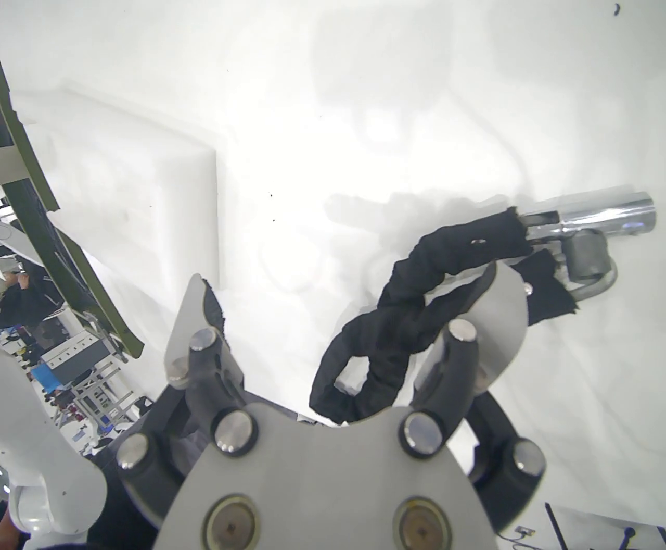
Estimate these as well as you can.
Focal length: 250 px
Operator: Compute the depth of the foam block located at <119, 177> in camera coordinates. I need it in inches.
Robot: Around 9.5 in
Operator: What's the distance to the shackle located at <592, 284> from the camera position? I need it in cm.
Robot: Around 10.0 cm
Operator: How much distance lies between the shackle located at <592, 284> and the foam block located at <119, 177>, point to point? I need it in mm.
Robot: Around 370 mm
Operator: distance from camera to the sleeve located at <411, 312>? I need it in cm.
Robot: Around 15.3 cm
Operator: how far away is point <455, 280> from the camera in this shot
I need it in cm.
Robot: Around 15.6 cm
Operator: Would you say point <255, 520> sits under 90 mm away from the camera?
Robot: Yes
